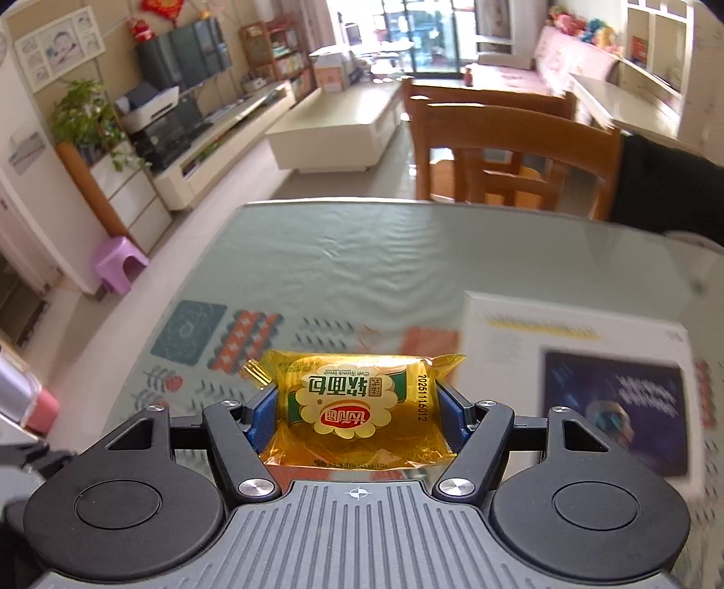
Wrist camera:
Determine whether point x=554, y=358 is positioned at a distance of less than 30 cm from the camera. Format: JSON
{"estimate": true}
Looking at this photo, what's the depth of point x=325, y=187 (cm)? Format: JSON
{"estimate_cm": 179.0}
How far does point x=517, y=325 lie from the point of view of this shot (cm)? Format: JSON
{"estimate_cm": 24.4}
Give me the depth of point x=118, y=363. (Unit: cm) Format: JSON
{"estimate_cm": 133.0}
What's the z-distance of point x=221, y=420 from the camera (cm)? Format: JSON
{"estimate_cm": 8.2}
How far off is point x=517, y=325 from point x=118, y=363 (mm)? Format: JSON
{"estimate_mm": 1697}
